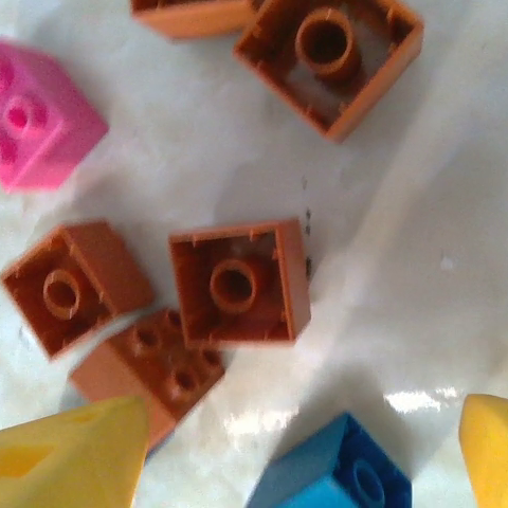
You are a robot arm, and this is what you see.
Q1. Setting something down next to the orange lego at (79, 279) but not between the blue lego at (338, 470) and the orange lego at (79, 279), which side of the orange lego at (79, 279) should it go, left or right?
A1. Left.

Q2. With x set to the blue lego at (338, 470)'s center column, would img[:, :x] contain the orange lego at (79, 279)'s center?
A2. Yes.

